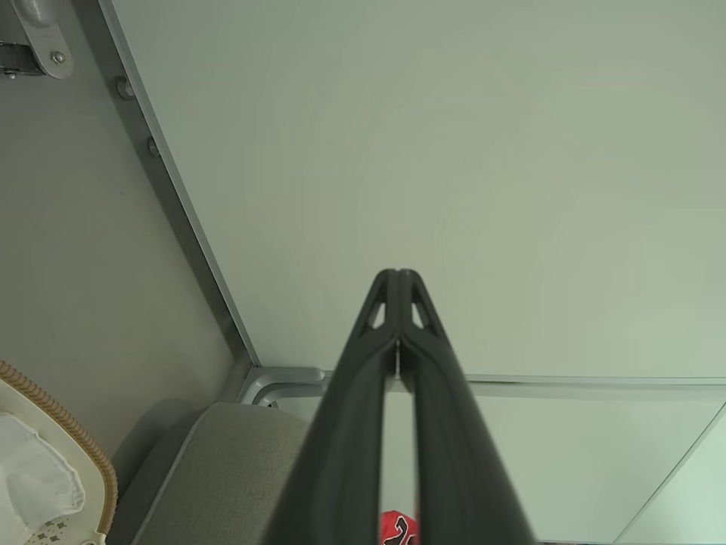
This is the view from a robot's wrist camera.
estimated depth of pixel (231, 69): 53 cm
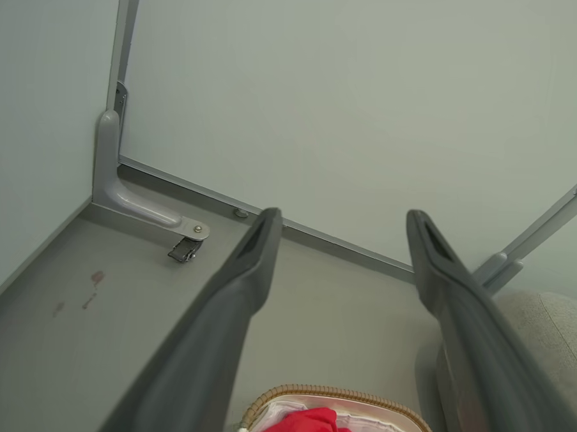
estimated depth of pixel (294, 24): 50 cm
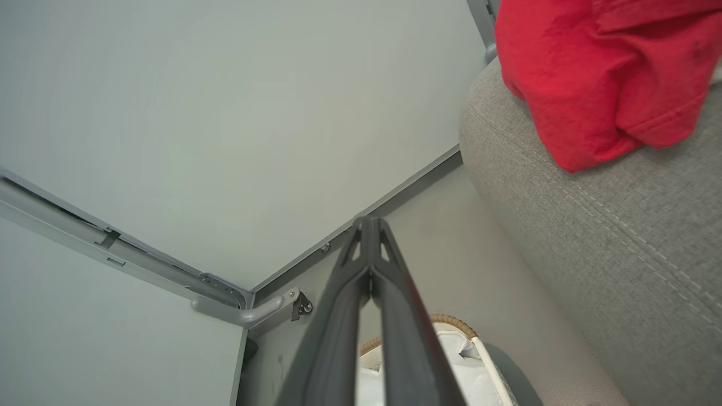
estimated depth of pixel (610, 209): 18 cm
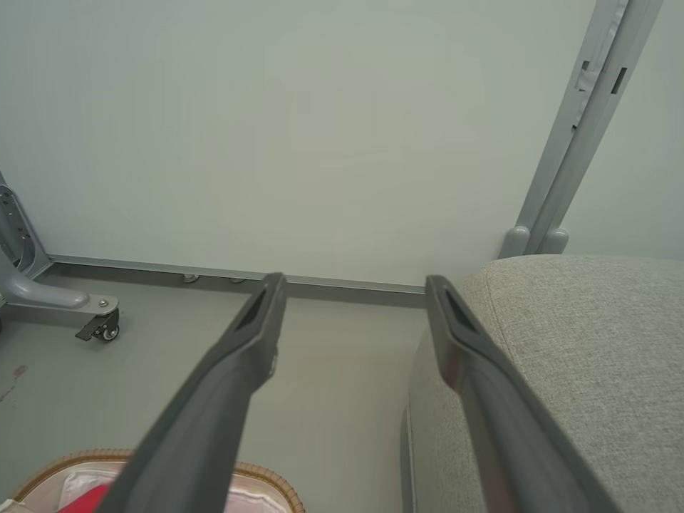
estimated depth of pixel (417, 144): 56 cm
